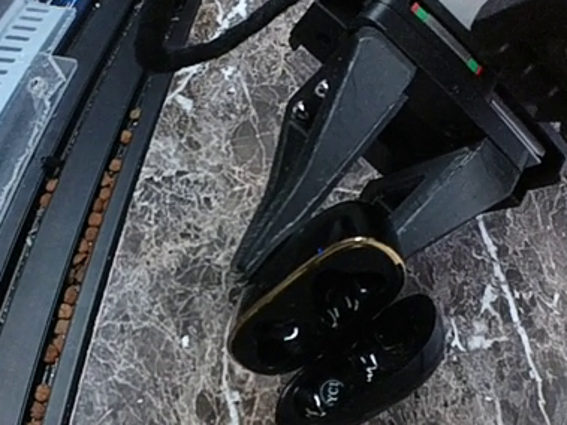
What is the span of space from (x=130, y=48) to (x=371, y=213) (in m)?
0.243

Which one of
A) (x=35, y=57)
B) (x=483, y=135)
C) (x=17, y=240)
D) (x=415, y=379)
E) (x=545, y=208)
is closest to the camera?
(x=415, y=379)

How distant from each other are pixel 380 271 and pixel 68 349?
15.1 cm

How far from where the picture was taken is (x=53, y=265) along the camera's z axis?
221 millimetres

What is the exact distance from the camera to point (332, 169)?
0.141m

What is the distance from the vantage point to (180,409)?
203 millimetres

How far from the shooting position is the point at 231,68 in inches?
12.64

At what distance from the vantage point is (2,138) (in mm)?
247

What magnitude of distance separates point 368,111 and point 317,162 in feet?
0.067

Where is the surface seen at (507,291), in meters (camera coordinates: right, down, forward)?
(0.132, 0.045, 0.280)

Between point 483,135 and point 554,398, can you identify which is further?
point 554,398

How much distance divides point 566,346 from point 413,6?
0.754 feet

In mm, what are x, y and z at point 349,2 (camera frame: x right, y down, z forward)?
(22, -69, 158)

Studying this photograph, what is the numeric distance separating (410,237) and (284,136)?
6.1 cm

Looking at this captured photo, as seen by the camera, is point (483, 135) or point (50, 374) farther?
point (50, 374)

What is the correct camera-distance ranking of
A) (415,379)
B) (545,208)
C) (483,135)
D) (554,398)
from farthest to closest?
1. (545,208)
2. (554,398)
3. (483,135)
4. (415,379)

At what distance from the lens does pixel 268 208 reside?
0.475ft

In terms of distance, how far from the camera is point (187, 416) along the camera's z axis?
20.1 centimetres

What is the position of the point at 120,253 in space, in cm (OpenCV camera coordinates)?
(-7.7, 1.9, 23.4)

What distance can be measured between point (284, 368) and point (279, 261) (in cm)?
2.9

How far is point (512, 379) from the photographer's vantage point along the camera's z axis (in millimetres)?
249

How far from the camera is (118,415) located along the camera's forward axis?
19.4 centimetres

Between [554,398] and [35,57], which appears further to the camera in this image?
[35,57]
